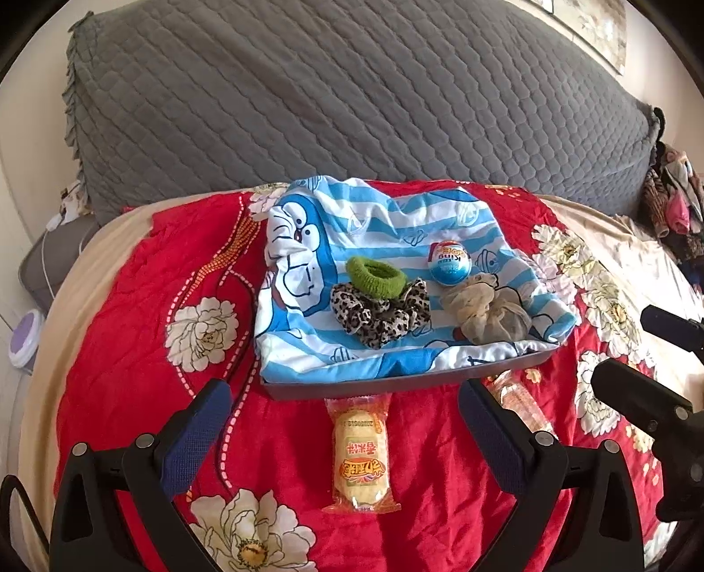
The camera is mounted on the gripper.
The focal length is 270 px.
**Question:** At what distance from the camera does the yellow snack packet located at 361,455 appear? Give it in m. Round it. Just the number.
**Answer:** 0.18

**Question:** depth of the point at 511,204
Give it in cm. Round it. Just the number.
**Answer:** 46

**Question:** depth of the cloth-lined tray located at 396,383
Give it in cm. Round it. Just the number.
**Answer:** 22

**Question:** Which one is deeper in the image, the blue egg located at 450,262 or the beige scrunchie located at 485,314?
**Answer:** blue egg

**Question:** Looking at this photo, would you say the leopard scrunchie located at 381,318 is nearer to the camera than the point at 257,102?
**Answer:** yep

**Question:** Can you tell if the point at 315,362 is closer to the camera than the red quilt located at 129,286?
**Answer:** yep

